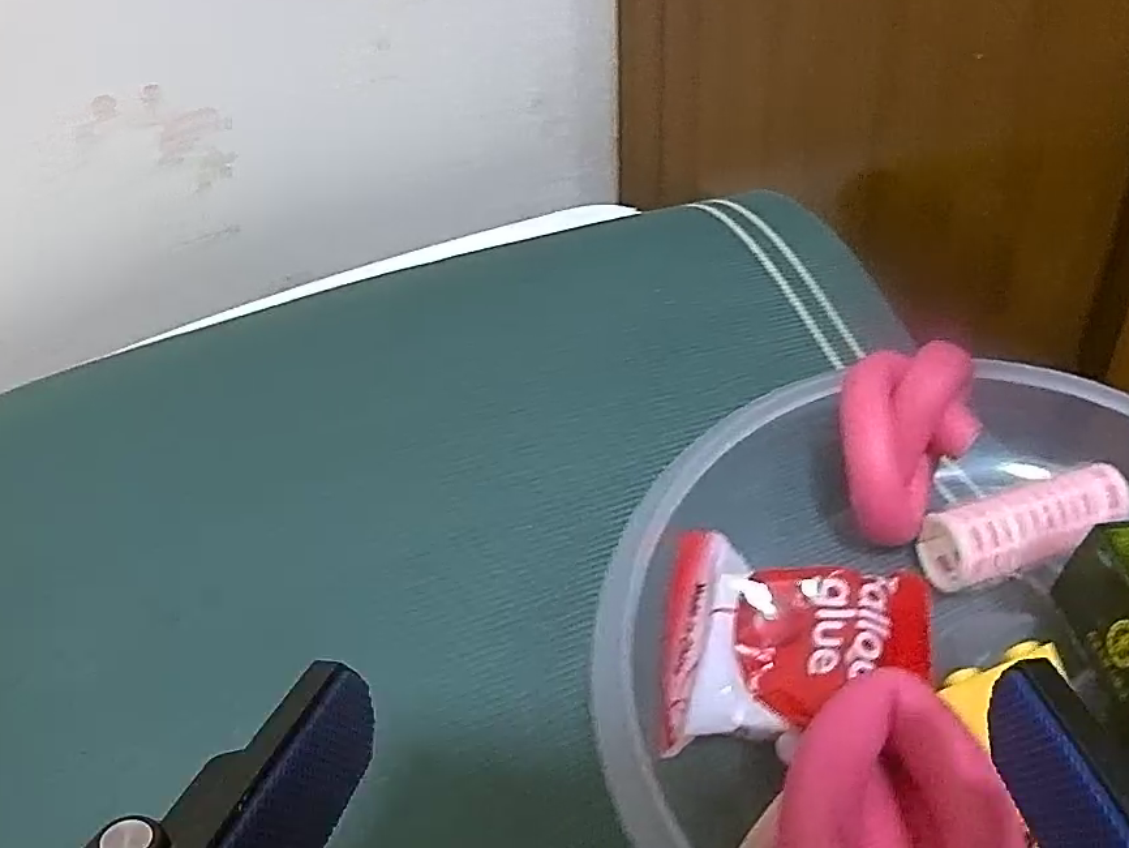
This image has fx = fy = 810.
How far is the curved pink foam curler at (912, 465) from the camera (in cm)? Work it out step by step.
True span ≈ 5.5 cm
Opposite edges: (903, 353), (918, 533)
Span in pixels = √((918 - 903)² + (533 - 353)²) = 181 px
Distance = focal length · true span / span in pixels = 810 · 5.5 / 181 = 24.6 cm
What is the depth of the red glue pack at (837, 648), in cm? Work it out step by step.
True span ≈ 6.7 cm
Opposite edges: (666, 643), (930, 651)
Span in pixels = √((930 - 666)² + (651 - 643)²) = 264 px
Distance = focal length · true span / span in pixels = 810 · 6.7 / 264 = 20.6 cm
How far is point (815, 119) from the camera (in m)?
0.373
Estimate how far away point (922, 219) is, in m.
0.336
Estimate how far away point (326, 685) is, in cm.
9.7
